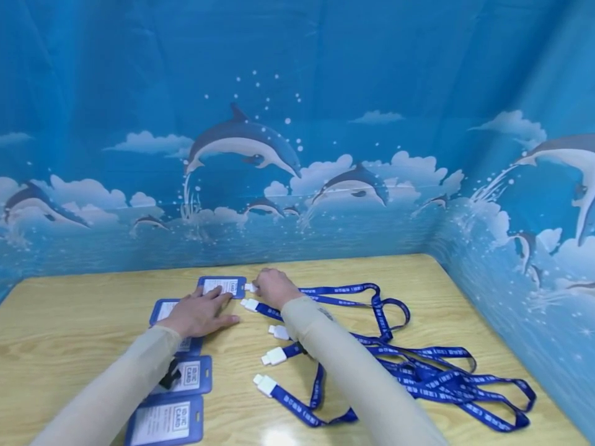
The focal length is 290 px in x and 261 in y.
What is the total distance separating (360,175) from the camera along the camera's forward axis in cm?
56.7

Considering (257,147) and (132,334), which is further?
(132,334)

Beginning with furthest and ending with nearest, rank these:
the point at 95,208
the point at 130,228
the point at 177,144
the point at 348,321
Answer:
the point at 348,321 > the point at 130,228 > the point at 95,208 > the point at 177,144

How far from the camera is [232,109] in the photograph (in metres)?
0.42

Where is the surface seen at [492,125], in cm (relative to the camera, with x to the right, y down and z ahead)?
(32.3, -18.0, 53.3)

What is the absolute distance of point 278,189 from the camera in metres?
0.55

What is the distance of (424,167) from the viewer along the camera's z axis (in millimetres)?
573

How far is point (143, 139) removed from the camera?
1.398ft

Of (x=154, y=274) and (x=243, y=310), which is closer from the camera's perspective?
(x=243, y=310)

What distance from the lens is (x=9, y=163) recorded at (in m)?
0.44

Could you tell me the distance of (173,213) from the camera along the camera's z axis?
0.55m

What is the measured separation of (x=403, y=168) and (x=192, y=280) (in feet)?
1.71

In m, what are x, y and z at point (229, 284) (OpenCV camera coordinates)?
(-0.156, 0.155, 0.655)

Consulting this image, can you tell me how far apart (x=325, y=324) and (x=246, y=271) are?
12.19 inches

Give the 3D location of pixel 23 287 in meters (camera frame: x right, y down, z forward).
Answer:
(-0.604, 0.159, 0.585)

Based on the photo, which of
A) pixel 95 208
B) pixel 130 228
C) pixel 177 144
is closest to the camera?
pixel 177 144

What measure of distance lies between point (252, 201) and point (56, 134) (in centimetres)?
33.3

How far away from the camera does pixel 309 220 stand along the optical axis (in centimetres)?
62.4

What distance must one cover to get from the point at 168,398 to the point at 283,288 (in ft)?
0.88

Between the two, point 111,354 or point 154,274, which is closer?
point 111,354

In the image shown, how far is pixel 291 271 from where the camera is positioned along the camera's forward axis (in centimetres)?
71.3

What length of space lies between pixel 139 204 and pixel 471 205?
2.170 feet

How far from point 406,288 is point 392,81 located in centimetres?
47.4
